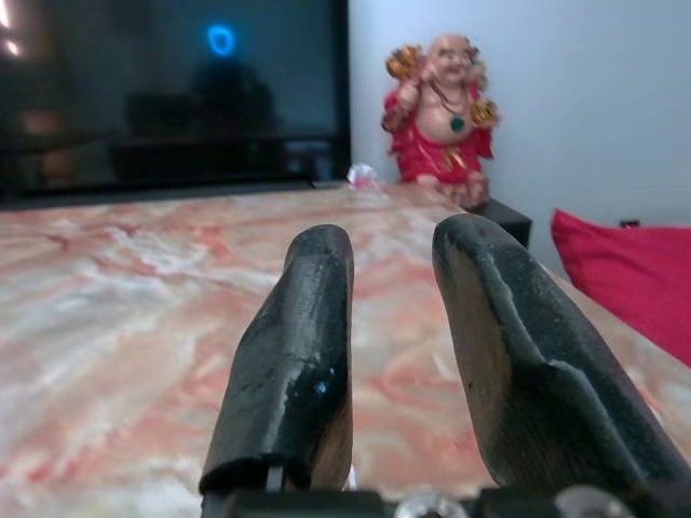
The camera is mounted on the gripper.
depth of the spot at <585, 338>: 6.3 cm.
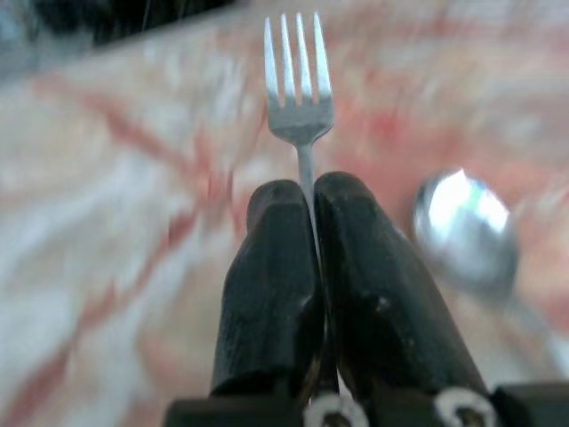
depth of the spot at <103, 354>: 14.3 cm.
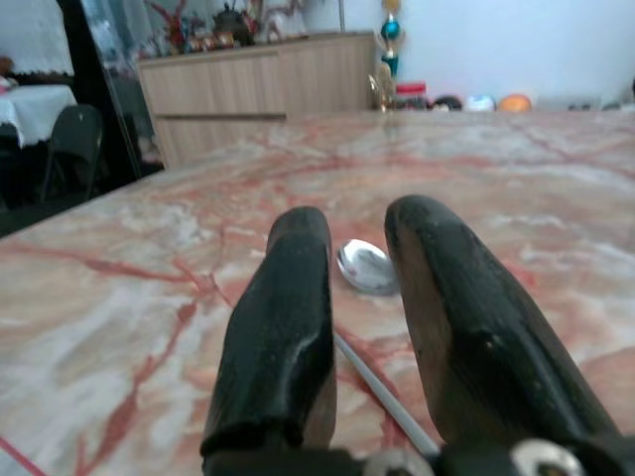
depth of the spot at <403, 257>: 9.2 cm.
